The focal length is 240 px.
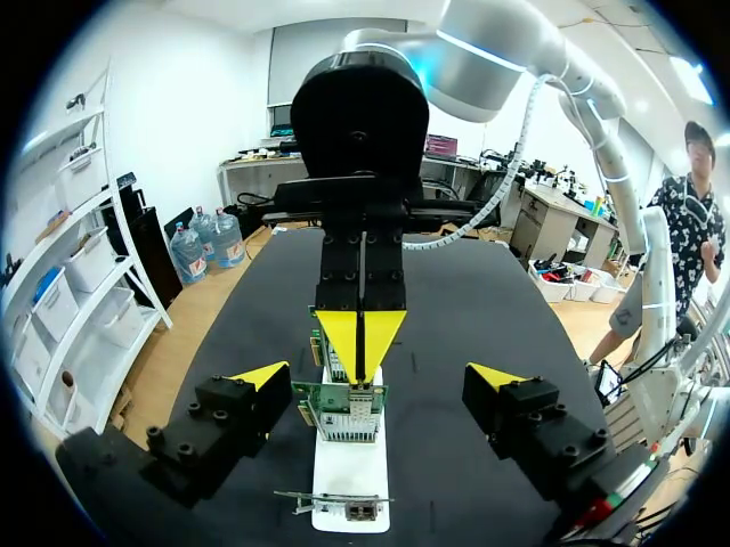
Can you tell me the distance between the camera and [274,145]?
263.3 centimetres

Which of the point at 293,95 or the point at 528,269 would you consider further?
the point at 293,95

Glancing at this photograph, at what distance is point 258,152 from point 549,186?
3.34m

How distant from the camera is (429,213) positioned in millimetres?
142

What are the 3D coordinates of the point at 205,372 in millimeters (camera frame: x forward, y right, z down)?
(274, -256, 140)

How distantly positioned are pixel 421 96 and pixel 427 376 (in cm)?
32.1

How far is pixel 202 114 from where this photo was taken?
1.50 meters

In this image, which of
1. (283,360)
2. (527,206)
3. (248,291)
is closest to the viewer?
(283,360)

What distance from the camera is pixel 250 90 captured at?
2.03m

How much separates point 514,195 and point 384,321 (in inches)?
116.82

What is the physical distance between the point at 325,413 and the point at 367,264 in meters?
0.12

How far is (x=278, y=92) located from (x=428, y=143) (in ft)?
6.95

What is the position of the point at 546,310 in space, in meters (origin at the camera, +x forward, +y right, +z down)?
(0.429, 0.375, 0.070)

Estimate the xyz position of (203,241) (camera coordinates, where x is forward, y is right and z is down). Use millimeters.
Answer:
(1610, -1441, -315)

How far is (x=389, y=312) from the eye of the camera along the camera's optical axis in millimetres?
120

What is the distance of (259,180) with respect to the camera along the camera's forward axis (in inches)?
113.77

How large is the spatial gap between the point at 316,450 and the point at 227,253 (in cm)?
190.2

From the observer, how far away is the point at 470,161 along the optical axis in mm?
2237

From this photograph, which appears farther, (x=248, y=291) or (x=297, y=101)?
(x=248, y=291)

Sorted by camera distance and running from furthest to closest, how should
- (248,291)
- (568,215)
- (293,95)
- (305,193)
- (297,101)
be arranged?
1. (293,95)
2. (568,215)
3. (248,291)
4. (305,193)
5. (297,101)

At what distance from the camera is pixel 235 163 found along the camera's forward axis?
6.687ft

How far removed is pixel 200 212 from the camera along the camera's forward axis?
1.62m

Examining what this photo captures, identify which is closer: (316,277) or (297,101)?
(297,101)
